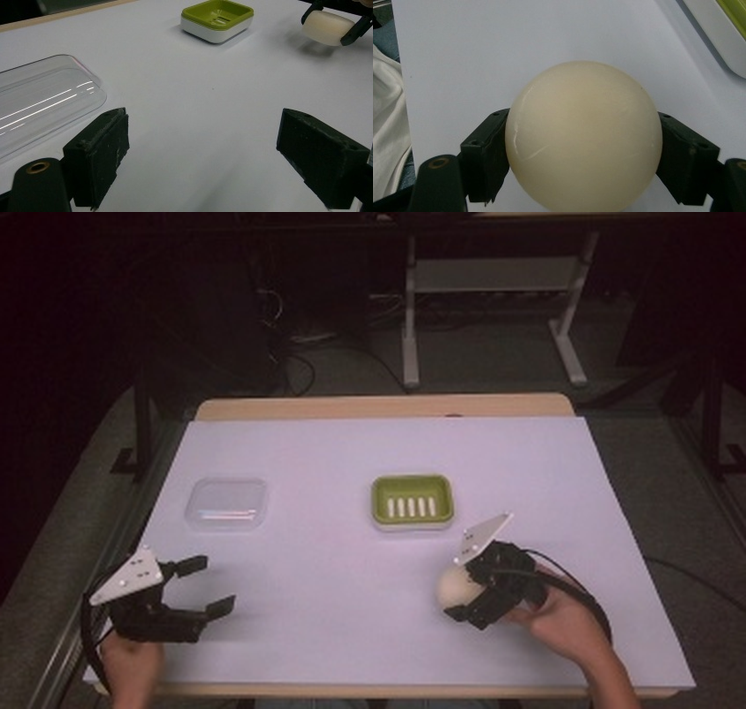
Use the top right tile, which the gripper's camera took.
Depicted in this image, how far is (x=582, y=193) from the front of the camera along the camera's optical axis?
69mm

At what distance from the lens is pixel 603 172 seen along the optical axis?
0.069 m

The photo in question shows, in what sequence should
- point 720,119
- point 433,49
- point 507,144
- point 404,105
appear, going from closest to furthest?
point 507,144
point 720,119
point 433,49
point 404,105

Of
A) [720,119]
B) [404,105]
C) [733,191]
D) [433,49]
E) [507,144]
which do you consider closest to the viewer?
[733,191]

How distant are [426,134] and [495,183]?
10.1 cm

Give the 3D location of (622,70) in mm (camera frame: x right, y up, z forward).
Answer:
(49, 27, 147)

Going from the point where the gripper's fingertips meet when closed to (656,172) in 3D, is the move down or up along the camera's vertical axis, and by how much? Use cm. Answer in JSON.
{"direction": "down", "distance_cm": 2.3}

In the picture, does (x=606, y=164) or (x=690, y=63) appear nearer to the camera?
(x=606, y=164)

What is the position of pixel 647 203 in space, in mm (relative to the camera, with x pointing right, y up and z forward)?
(57, -63, 122)

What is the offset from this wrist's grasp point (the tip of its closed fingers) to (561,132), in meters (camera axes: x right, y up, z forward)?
(-0.008, -0.003, -0.042)

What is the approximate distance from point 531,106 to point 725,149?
138 mm

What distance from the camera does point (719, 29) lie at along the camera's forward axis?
132 mm

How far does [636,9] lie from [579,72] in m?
0.123

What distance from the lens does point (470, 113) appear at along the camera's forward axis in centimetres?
14.3

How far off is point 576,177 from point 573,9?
5.66 inches

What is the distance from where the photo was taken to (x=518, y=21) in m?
0.162

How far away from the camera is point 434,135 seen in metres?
0.139

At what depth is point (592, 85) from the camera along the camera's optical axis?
7.3 centimetres

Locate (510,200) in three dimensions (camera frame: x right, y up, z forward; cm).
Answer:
(-3.2, -6.3, 12.6)

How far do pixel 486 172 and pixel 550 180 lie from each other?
0.90 inches

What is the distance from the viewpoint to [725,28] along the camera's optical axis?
0.421ft

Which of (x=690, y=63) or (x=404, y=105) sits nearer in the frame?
(x=690, y=63)

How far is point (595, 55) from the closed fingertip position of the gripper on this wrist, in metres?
0.063

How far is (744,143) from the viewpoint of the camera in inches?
5.11

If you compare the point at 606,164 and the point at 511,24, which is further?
the point at 511,24

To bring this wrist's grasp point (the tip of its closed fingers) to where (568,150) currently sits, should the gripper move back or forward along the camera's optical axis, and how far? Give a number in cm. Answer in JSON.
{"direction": "back", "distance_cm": 4.3}

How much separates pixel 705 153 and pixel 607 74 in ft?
0.140
